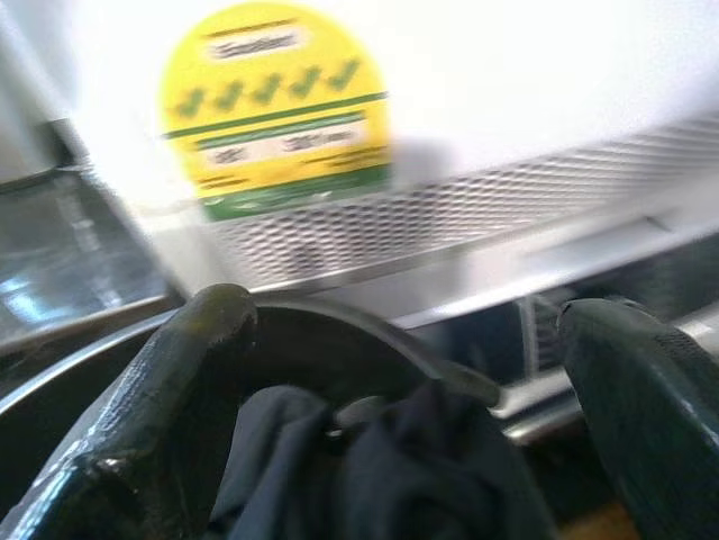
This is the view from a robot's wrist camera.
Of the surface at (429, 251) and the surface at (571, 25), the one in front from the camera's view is the surface at (571, 25).
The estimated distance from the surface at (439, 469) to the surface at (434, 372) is 6.9 centimetres.
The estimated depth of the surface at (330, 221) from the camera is 22.4 centimetres.
